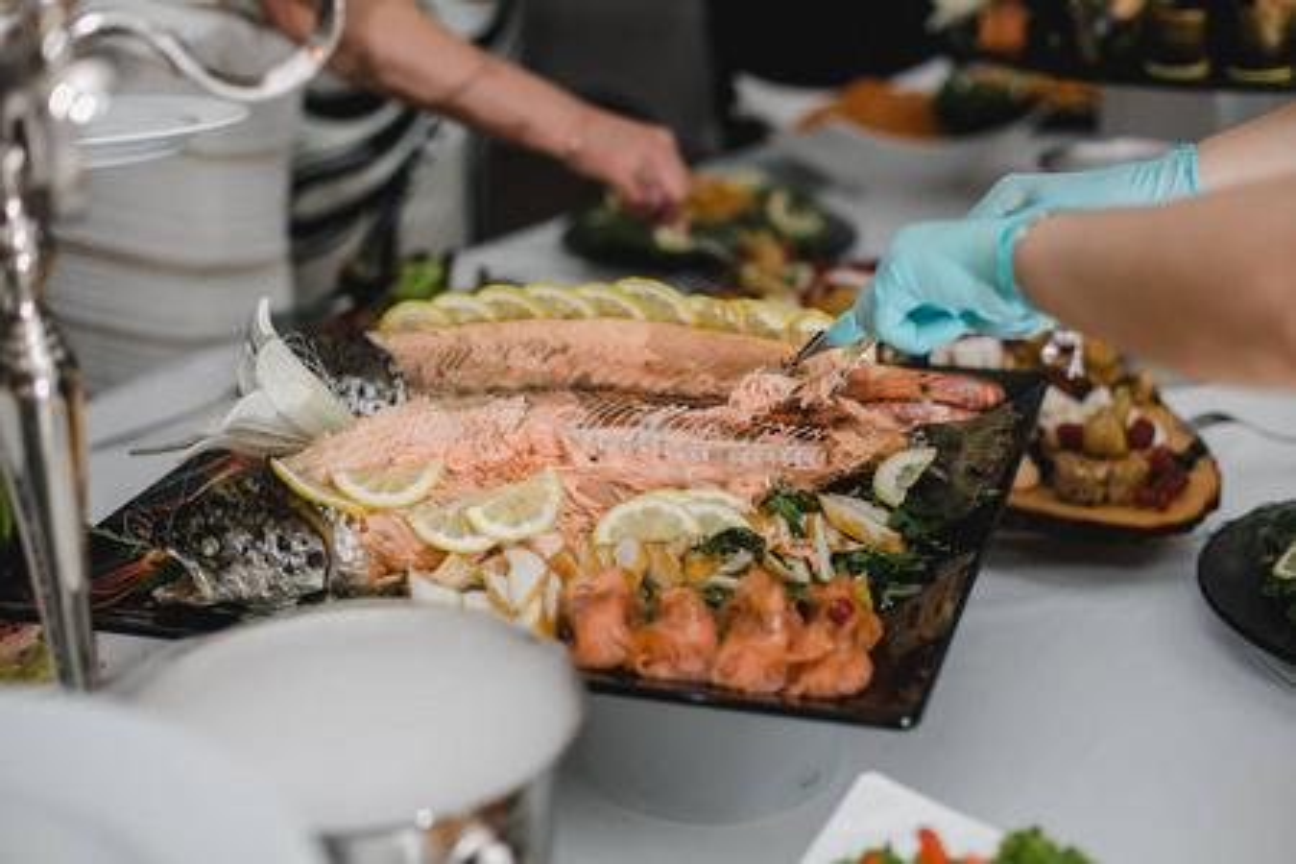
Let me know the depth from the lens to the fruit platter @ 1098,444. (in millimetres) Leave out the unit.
1504
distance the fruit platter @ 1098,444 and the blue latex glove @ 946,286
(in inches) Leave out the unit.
13.5
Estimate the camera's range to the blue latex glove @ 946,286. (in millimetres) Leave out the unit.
1216
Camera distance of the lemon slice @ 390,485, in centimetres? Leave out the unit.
135.6
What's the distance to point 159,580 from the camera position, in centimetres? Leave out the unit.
129.0
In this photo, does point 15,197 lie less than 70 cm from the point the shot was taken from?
no
